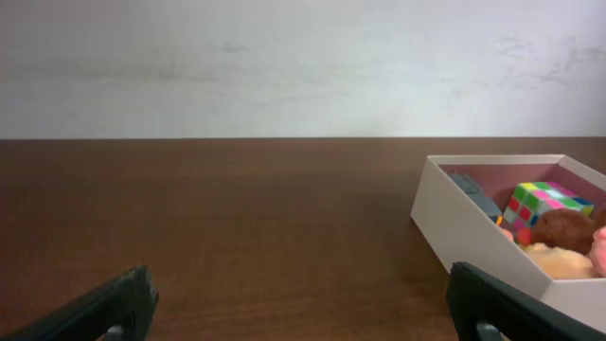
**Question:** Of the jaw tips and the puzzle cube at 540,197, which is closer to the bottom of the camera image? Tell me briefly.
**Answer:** The jaw tips are nearer the bottom of the camera image than the puzzle cube at 540,197.

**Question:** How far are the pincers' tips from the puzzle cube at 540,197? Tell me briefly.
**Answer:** That's about 15.6 in.

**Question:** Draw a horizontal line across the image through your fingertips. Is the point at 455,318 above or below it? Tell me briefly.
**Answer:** The point at 455,318 appears below the fingertips in the image.

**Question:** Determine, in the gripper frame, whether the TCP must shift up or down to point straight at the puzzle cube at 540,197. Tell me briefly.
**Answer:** Move the gripper down.

